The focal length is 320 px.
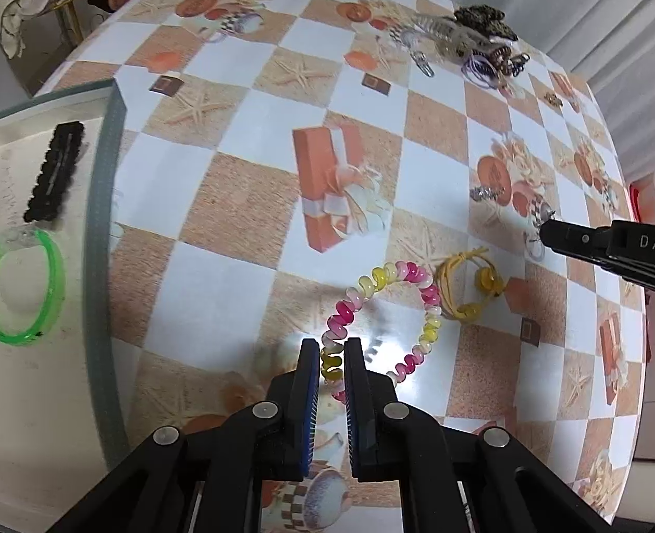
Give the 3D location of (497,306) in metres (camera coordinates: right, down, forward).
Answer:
(0.129, 0.030, 0.219)

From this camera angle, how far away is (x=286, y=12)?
0.853 feet

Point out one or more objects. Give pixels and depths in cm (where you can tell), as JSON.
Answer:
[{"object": "yellow hair tie", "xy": [470, 287]}, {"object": "green bangle", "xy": [22, 292]}, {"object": "black clip", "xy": [56, 178]}, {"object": "white tray", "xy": [101, 232], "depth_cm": 15.4}, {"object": "checked tablecloth", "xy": [246, 180], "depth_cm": 19.9}]

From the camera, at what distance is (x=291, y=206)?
20.1 centimetres

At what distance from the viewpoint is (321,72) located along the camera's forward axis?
0.242 metres

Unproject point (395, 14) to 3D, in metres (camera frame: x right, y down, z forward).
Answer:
(0.083, -0.314, 0.305)

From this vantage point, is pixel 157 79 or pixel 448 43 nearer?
pixel 157 79

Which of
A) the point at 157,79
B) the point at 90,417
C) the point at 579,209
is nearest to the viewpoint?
the point at 90,417

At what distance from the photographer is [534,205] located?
0.856 feet

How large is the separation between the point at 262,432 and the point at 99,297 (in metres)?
0.138

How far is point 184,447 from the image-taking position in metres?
0.061

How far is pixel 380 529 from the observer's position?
0.156 meters

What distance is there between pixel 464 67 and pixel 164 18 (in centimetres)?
33.5

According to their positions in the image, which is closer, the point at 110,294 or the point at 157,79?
the point at 110,294

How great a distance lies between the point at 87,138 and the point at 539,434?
422 millimetres

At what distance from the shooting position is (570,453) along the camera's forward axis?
0.660 feet

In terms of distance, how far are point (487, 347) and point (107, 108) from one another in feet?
1.002

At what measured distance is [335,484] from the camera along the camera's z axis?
0.160m
